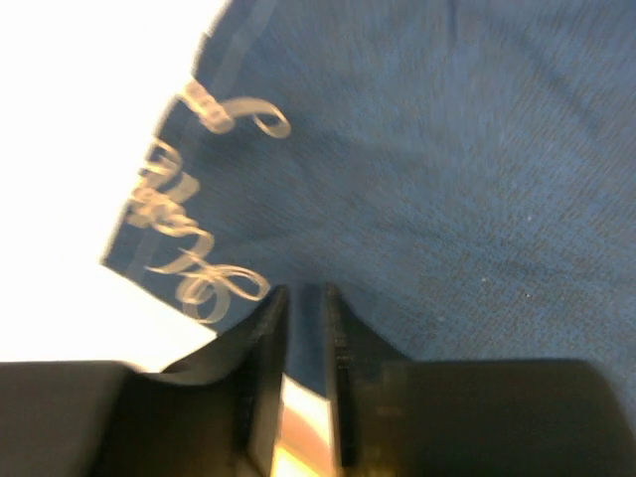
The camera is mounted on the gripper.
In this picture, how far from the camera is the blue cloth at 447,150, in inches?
The blue cloth at 447,150 sits 6.0 inches from the camera.
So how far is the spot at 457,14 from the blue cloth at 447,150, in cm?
From the spot at 457,14 to the blue cloth at 447,150 it is 4.9 centimeters.
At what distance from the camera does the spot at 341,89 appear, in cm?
The z-distance from the camera to the spot at 341,89 is 15.4 centimeters.
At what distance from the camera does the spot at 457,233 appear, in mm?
The spot at 457,233 appears at a camera distance of 157 millimeters.
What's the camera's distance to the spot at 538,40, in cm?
Measured from the camera, the spot at 538,40 is 14.2 centimeters away.
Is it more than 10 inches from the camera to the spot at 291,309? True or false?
false
